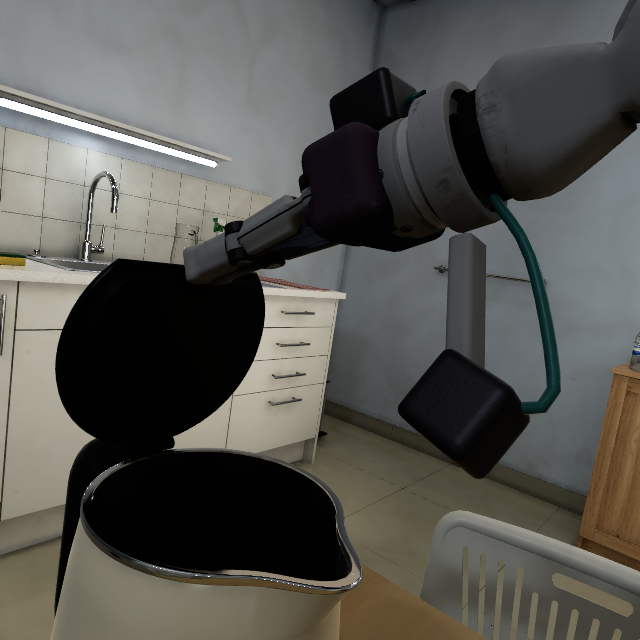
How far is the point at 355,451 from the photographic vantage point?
296.8 centimetres

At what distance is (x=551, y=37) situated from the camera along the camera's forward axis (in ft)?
8.720

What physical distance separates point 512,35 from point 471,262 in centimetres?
320.2

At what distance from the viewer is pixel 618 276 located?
8.076 feet

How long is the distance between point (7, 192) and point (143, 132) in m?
0.574

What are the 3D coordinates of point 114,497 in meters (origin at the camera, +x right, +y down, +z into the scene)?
(-0.105, 0.091, 0.263)

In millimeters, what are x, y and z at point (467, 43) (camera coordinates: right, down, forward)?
(843, -1580, 2948)

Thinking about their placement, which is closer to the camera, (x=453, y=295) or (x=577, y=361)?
(x=453, y=295)

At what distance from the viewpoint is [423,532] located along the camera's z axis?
84.90 inches

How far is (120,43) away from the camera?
2.111 metres

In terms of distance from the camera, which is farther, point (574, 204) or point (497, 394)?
point (574, 204)

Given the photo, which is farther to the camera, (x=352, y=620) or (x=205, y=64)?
(x=205, y=64)

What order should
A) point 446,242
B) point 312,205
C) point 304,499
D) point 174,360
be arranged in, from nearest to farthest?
1. point 312,205
2. point 174,360
3. point 304,499
4. point 446,242

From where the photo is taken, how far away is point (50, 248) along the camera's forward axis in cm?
204.8

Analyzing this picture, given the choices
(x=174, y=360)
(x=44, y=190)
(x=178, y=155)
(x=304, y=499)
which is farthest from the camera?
(x=178, y=155)

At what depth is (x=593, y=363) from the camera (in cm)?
252.9

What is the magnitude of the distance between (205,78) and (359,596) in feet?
8.098

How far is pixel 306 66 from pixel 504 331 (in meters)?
1.846

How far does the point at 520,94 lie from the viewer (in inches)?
5.33

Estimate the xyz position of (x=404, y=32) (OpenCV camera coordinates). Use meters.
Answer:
(0.526, -1.789, 3.212)

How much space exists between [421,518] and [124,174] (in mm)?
1980

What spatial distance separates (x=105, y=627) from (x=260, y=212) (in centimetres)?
16.7

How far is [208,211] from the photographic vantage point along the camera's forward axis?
2589 millimetres
